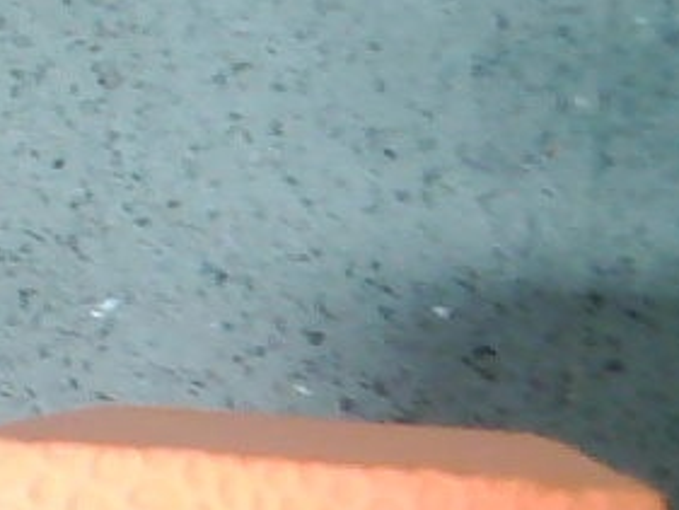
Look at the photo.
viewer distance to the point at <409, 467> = 0.100m
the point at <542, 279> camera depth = 0.228m
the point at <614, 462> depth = 0.219m
